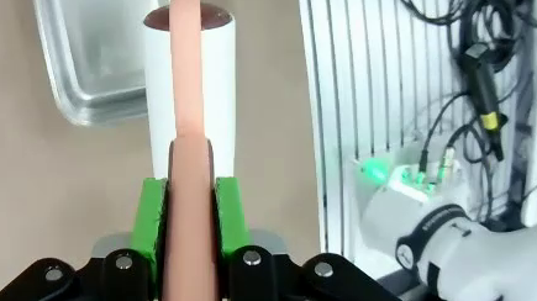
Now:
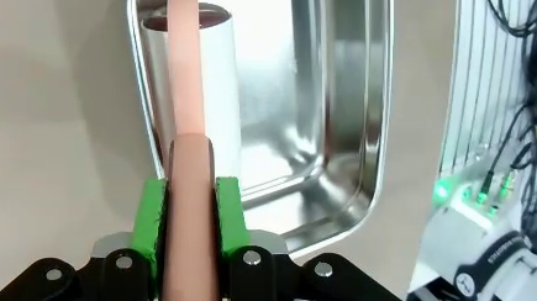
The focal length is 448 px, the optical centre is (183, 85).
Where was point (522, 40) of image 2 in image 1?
[446, 28]
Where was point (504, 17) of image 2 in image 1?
[418, 8]
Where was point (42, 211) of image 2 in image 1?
out of view
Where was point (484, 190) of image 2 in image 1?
[421, 169]
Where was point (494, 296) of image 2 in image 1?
[430, 263]
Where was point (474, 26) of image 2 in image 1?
[383, 17]
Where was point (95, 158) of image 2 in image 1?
[25, 52]
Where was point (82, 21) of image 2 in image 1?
out of view
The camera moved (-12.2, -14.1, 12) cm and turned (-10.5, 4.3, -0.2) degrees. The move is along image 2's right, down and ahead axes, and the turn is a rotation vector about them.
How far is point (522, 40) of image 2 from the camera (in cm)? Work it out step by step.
Match in image 1: (446, 28)
Lens distortion: too large to triangulate
Estimated depth ≈ 53.4 cm
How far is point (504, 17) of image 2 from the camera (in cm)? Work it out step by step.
Match in image 1: (418, 8)
Lens distortion: too large to triangulate
Estimated depth ≈ 50.2 cm
